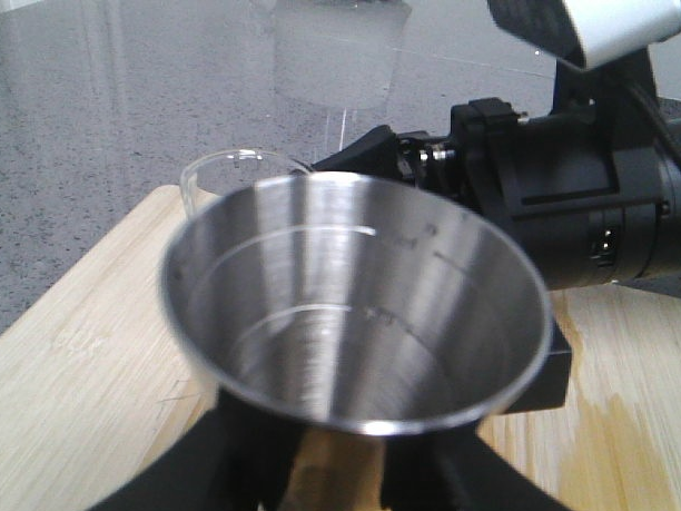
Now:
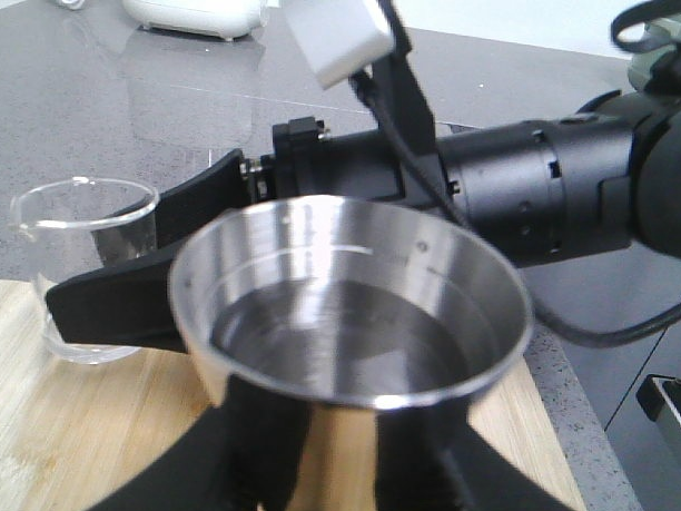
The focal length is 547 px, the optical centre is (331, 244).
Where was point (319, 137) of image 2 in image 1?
moved
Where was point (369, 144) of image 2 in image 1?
moved
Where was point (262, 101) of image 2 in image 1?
[409, 55]
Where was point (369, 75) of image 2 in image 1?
moved
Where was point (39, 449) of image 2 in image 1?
hidden
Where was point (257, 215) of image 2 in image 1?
moved
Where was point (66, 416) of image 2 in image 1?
hidden
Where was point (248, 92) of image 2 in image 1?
[396, 46]
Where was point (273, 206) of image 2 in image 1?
moved
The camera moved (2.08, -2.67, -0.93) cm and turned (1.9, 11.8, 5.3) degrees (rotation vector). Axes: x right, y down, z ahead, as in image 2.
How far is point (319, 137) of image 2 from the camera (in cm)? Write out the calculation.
Match in image 1: it moved, so can't triangulate
Depth ~ 19.8 cm
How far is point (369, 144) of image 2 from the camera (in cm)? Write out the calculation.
Match in image 1: it moved, so can't triangulate
Depth ~ 19.6 cm
